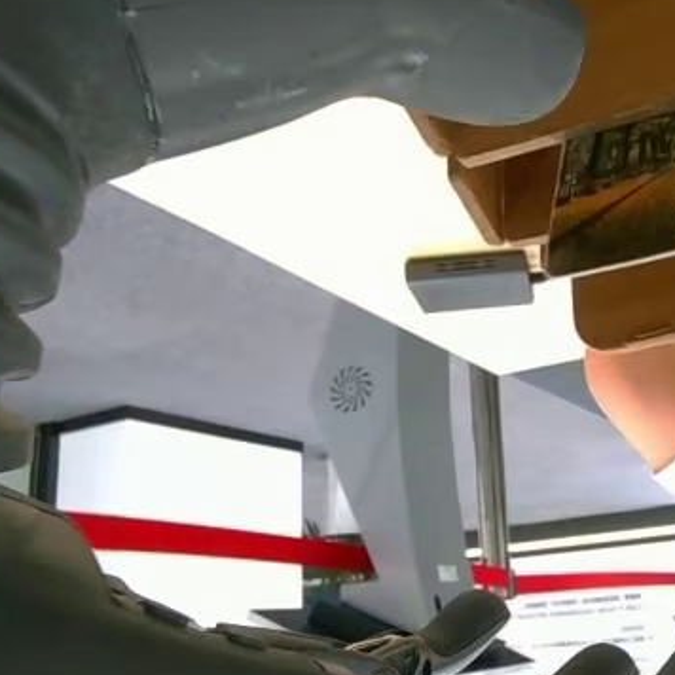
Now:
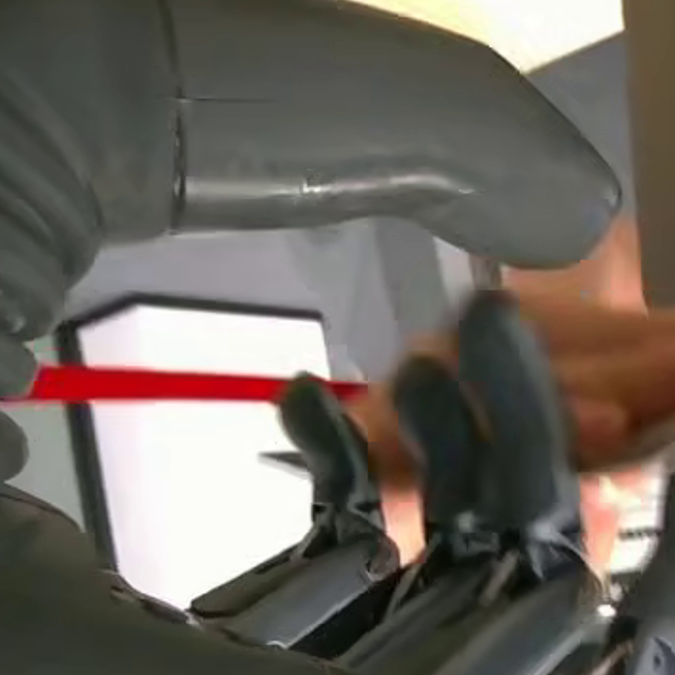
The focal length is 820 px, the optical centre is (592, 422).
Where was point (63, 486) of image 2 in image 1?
hidden
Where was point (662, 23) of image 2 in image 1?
out of view
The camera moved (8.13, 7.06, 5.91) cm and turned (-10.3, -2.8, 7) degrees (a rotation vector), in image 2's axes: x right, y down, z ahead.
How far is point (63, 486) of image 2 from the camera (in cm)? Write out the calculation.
Same point in image 1: hidden, so can't triangulate
Estimated depth ≈ 333.9 cm
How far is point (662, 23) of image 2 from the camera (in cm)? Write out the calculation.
Same point in image 1: out of view, so can't triangulate
Estimated depth ≈ 24.4 cm
